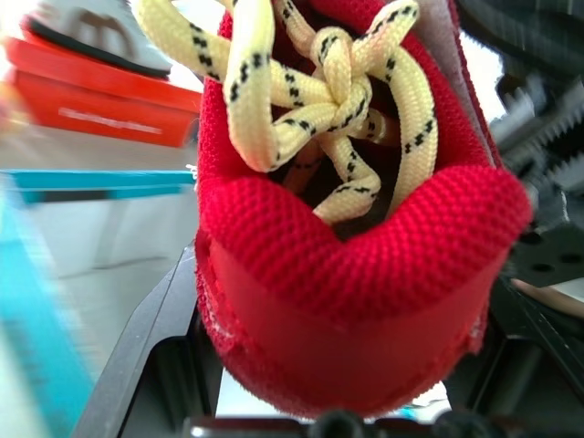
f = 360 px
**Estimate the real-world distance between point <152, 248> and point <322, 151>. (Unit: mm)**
253

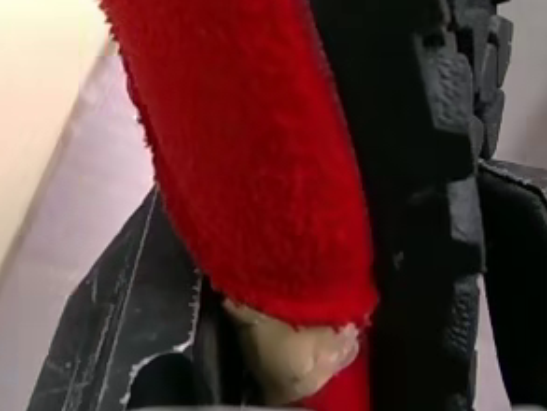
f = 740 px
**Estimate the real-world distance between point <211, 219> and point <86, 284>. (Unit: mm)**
16

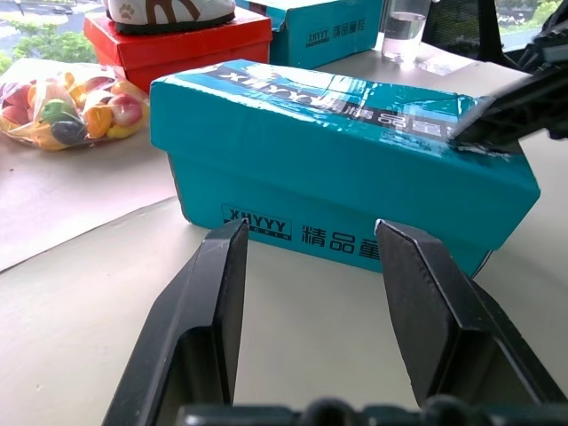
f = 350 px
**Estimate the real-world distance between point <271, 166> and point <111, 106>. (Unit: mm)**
195

